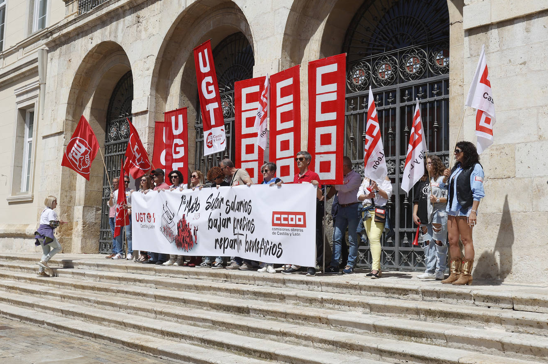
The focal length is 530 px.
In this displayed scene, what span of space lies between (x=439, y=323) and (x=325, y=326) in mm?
1149

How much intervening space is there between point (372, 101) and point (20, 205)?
13.5 meters

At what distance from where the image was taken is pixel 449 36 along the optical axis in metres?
8.38

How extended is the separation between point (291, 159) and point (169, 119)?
12.0ft

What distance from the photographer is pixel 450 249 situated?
20.0ft

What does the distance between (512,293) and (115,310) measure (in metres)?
5.35

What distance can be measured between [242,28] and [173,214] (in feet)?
14.9

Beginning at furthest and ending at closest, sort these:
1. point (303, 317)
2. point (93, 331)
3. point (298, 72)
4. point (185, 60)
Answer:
point (185, 60) → point (298, 72) → point (93, 331) → point (303, 317)

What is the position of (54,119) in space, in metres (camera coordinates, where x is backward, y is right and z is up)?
(-15.50, -6.42, 1.83)

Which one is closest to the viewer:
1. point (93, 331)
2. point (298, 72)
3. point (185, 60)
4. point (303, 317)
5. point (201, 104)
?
point (303, 317)

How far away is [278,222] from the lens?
7342 mm

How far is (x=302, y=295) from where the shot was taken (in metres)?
6.14

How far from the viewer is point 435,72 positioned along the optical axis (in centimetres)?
838

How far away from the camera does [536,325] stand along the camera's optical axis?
4.49 m

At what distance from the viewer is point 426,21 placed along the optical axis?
28.7 feet

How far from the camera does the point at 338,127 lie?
285 inches

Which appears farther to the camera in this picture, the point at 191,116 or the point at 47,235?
the point at 191,116

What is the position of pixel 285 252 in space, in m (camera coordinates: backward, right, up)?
(-7.20, 0.16, -0.96)

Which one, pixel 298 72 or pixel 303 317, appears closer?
pixel 303 317

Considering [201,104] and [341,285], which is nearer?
[341,285]

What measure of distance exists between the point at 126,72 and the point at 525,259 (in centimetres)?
1183

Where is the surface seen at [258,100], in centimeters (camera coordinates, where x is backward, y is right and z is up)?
(-882, -26, 136)

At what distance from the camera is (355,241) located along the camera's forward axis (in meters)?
7.50
